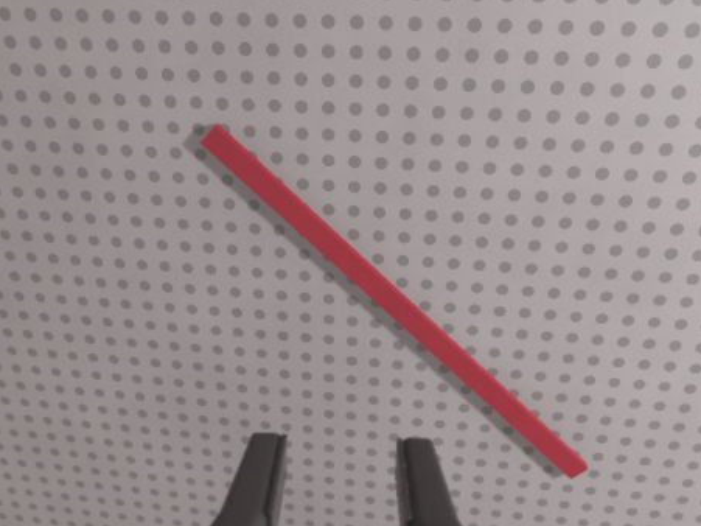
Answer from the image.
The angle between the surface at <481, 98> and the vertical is 90°.
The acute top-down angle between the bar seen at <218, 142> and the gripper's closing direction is 42°.
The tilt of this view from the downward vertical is 27°.
